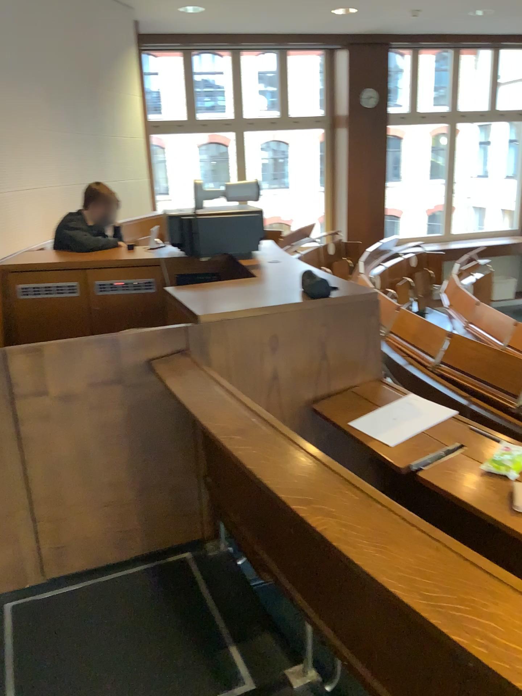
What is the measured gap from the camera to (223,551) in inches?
84.4

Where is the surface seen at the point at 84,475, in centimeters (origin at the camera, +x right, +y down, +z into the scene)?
(-60, 46, 197)

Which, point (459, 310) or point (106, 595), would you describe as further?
point (459, 310)

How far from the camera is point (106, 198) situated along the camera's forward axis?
3.87 meters

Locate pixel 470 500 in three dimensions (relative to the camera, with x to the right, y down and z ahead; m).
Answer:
(0.55, 0.42, 1.52)

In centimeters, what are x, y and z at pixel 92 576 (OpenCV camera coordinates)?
(-58, 82, 202)

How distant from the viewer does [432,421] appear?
1.92 metres

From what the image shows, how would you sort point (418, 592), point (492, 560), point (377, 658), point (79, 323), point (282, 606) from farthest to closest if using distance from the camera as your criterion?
point (79, 323) → point (282, 606) → point (492, 560) → point (377, 658) → point (418, 592)

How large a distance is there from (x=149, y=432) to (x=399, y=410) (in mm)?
873

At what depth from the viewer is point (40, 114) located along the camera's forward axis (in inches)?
160

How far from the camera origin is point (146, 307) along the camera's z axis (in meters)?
3.31

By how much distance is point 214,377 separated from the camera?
169 centimetres

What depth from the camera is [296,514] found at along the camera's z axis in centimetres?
106

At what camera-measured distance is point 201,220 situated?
3125 mm

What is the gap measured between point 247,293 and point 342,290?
37 cm

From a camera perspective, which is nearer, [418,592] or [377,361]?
[418,592]

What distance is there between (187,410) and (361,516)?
642 mm

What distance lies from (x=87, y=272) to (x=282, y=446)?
2342 millimetres

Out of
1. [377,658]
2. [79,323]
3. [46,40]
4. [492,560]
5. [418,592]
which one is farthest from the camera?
[46,40]

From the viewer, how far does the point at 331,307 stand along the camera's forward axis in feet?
7.04

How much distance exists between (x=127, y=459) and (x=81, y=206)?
237 cm

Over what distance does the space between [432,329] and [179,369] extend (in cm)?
187

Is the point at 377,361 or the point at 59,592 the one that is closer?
the point at 59,592
